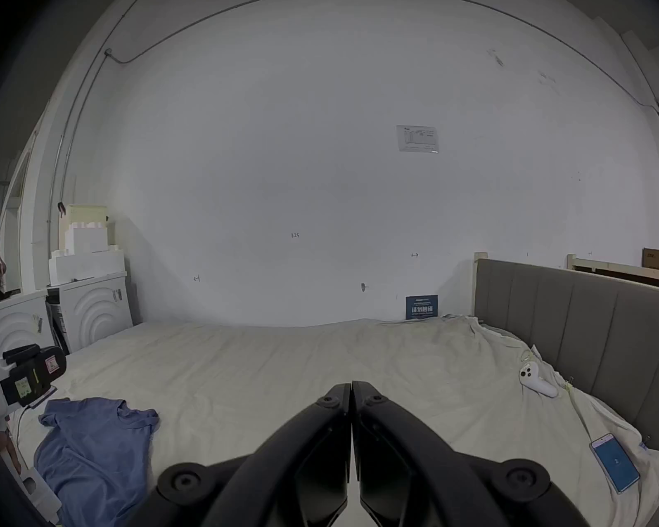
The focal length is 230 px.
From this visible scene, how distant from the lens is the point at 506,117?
1.02 metres

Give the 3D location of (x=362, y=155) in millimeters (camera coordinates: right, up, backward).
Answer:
(163, 571, -1148)

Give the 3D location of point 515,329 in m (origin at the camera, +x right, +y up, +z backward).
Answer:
(0.672, -0.230, -0.644)

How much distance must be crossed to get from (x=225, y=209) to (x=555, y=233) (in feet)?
6.70

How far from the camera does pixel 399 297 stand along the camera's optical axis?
3.862ft

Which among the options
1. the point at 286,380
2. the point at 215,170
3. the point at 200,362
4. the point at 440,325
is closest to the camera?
the point at 286,380

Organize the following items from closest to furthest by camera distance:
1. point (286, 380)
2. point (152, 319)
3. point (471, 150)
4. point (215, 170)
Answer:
point (286, 380), point (471, 150), point (215, 170), point (152, 319)

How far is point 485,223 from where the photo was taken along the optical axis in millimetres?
1100

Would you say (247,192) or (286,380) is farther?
(247,192)

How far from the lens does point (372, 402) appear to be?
7.7cm

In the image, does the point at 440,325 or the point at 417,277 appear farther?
the point at 417,277

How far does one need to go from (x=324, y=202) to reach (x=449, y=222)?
0.66 metres

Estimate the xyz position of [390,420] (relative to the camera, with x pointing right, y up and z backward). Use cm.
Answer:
(2.0, -5.3, -6.5)

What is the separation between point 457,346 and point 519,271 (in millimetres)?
365

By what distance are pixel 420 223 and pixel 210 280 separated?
3.987 ft

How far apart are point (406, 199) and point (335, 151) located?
44.8 centimetres

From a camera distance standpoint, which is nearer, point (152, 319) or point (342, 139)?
point (342, 139)

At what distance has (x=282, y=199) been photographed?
1204 mm

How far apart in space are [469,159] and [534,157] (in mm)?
537

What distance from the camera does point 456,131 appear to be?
1.08 meters

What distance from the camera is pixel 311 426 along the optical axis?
66mm

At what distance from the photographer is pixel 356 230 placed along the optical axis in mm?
1179

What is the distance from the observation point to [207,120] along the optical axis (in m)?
1.21
